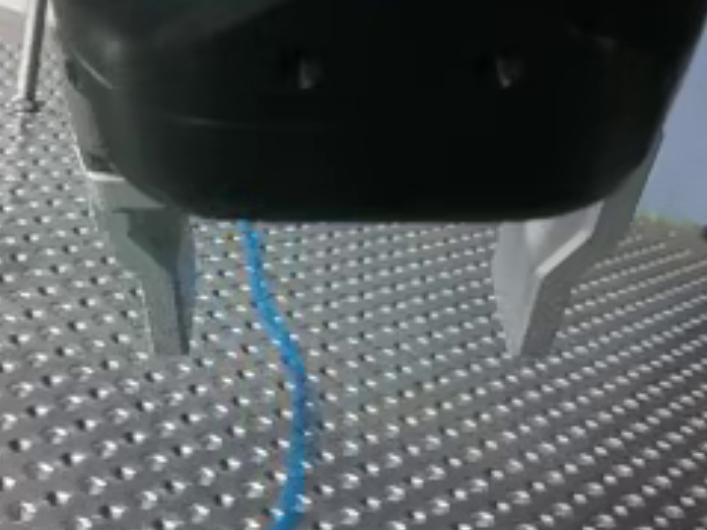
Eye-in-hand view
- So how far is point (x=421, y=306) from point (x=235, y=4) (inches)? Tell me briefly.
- Straight line: 17.7 inches.
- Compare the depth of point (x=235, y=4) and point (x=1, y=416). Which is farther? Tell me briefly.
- Probably point (x=1, y=416).
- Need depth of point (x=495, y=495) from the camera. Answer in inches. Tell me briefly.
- Roughly 15.9 inches from the viewpoint.
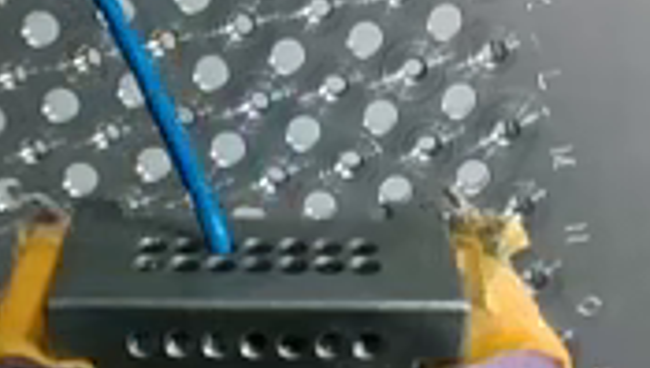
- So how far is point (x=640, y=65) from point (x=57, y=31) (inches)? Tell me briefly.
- Straight line: 6.3 inches.
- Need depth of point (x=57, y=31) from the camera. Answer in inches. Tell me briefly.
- Roughly 12.2 inches from the viewpoint.
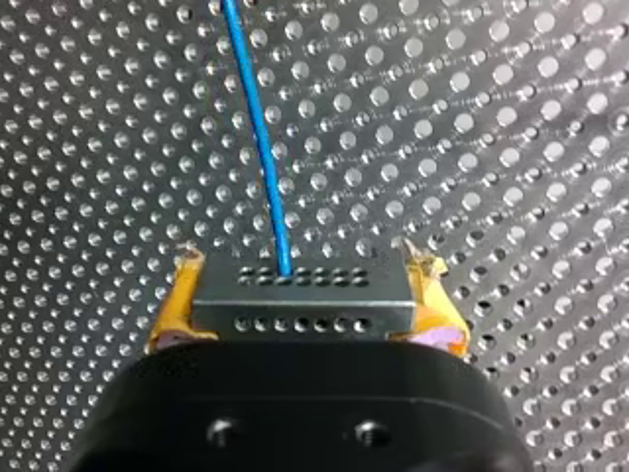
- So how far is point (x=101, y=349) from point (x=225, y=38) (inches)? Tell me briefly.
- Straight line: 9.2 inches.
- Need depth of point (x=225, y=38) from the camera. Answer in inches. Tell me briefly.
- Roughly 13.0 inches from the viewpoint.
